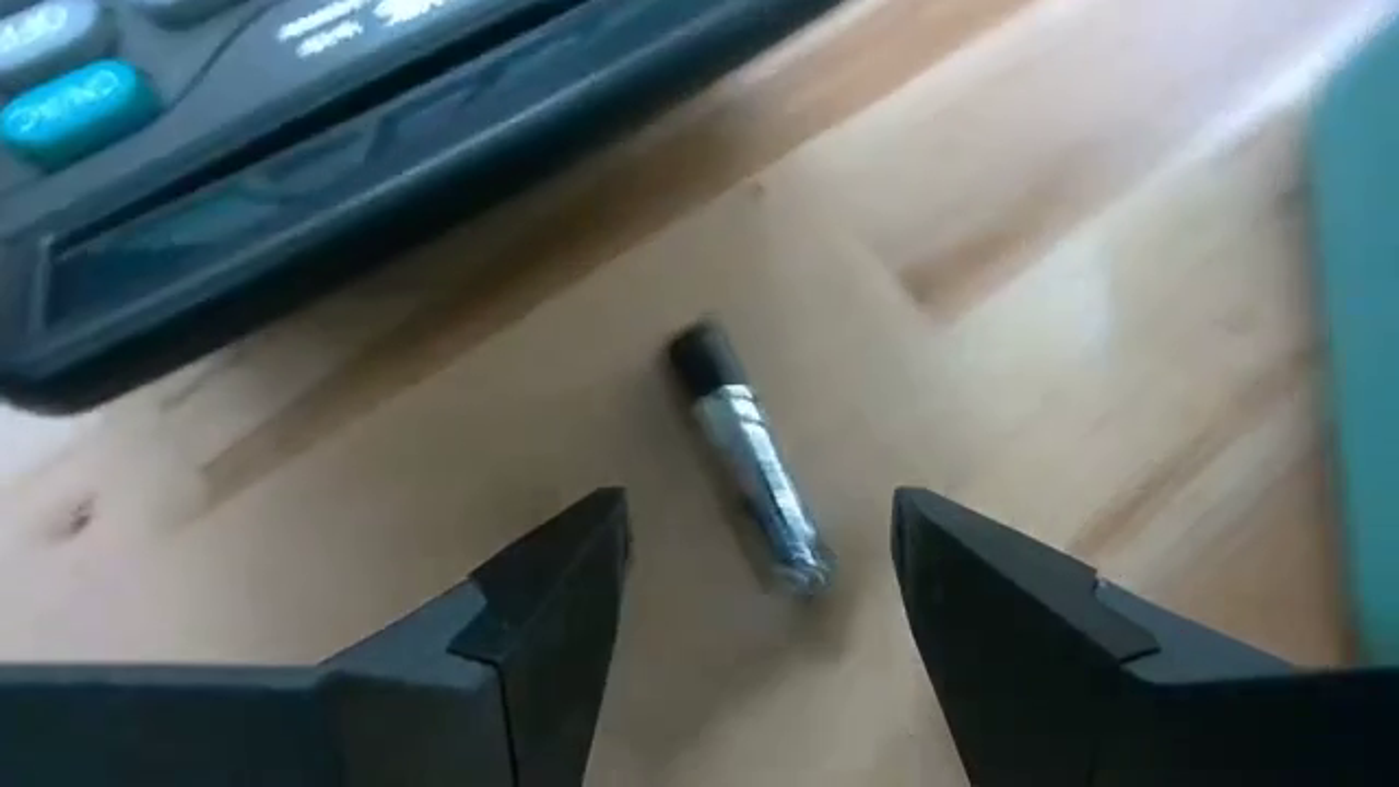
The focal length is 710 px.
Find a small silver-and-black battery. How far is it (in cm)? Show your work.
Position in the image: (748, 457)
Endpoints: (687, 329), (810, 593)
Size in the image = sqrt((810 - 687)**2 + (593 - 329)**2) = 291 px
True size ~ 4.7 cm
Depth = focal length * true size / size in the image = 710 * 4.7 / 291 = 11.5 cm
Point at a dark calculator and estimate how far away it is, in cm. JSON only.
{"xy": [328, 134], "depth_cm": 8.7}
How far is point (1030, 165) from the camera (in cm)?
13.7
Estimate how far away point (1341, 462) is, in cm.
12.0
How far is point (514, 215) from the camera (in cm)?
12.3
